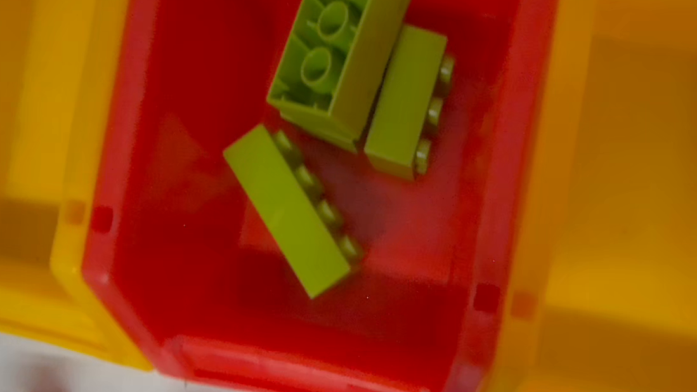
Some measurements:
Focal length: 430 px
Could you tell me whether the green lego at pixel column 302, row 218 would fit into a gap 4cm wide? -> Yes
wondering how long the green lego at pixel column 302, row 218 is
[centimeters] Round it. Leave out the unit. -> 6
